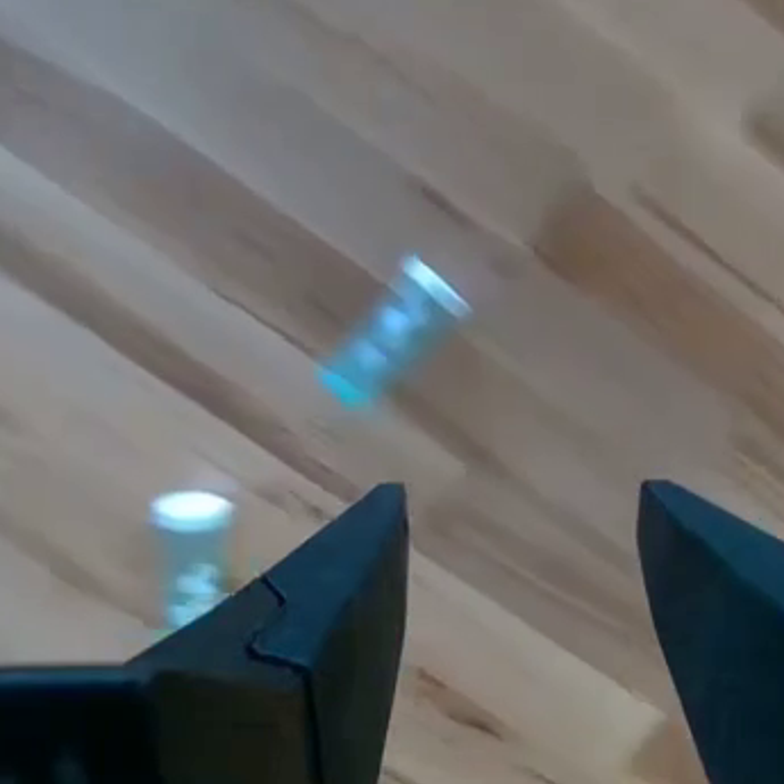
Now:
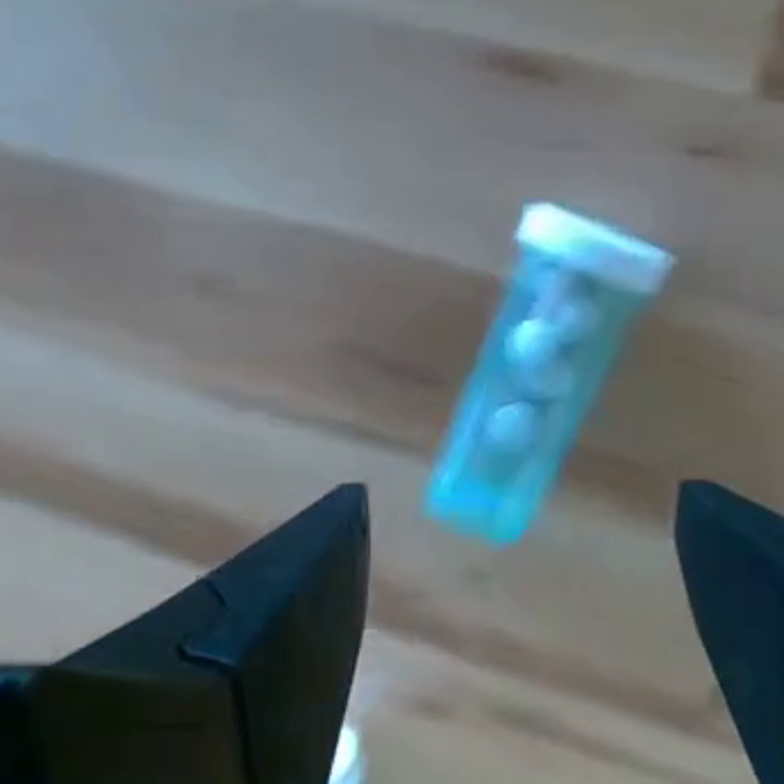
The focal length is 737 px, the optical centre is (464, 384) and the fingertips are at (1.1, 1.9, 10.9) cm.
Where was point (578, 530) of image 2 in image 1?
[393, 427]
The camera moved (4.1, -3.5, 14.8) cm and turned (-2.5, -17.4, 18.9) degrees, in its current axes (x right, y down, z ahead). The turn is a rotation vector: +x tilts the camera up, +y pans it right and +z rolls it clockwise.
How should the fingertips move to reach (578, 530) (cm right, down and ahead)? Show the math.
Same point in image 1: (393, 427)
Lens distortion: small
Without the rotation = (393, 427) rotated by (2.5, 17.4, -18.9) degrees = (628, 379)
Parallax in y = 379 - 530 = -151 px
Pixels from centre = 379 - 384 = -5 px
Depth = (focal length * move down - pixels from centre * move ahead) / parallax = (737 * (-3.5) - (-5) * 14.8) / (-151) = (-2579.5 - (-74)) / (-151) = -2505.5 / (-151) = 16.6 cm
Right of the camera = (x - centre x) * depth / focal length = (578 - 464) * 16.6 / 737 = 2.6 cm
Down from the camera = (y - centre y) * depth / focal length = (530 - 384) * 16.6 / 737 = 3.3 cm
Offset = (right, down, depth) - fingertips = (2.6, 3.3, 16.6) - (1.1, 1.9, 10.9) = (1.5, 1.4, 5.7) cm
Would closing now pinch that exact spot? no
